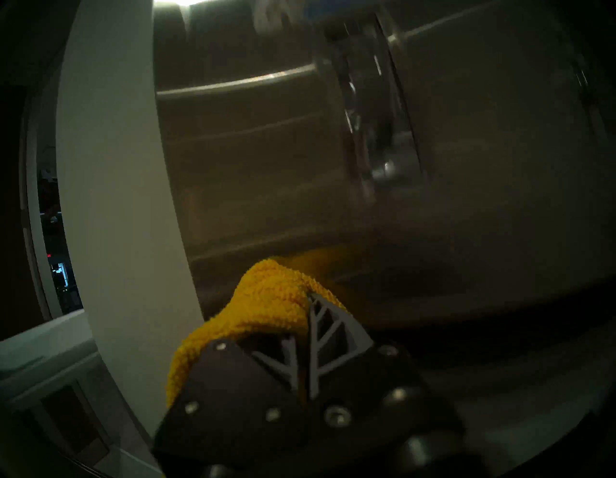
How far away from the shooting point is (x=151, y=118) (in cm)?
19.4

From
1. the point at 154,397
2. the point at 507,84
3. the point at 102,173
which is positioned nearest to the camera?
the point at 507,84

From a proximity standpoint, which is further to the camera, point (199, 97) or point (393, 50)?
point (199, 97)

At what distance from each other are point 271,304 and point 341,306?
38mm

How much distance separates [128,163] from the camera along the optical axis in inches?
8.33

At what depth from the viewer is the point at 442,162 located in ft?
0.311

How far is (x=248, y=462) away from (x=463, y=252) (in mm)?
107

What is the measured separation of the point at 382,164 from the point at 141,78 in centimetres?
24.5

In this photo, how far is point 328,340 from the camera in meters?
0.081

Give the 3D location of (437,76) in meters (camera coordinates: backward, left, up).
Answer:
(-0.089, -0.058, 0.070)

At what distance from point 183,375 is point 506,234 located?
0.141 metres

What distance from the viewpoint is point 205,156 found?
0.128 meters

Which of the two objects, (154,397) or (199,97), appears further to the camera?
(154,397)

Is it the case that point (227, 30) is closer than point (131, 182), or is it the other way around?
point (227, 30)

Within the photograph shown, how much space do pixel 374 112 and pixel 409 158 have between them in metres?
0.026

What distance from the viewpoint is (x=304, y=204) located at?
115 millimetres

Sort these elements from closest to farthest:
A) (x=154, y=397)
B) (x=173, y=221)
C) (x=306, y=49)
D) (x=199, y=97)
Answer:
1. (x=306, y=49)
2. (x=199, y=97)
3. (x=173, y=221)
4. (x=154, y=397)

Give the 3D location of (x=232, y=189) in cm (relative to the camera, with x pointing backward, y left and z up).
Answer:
(-12.6, 3.9, 2.6)

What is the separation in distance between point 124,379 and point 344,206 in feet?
1.277

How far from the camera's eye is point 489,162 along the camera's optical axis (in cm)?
8.9

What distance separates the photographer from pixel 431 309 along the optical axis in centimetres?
10.5

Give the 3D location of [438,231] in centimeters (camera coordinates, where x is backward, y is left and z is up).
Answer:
(-9.9, -5.9, 0.3)

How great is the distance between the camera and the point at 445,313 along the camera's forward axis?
103 millimetres
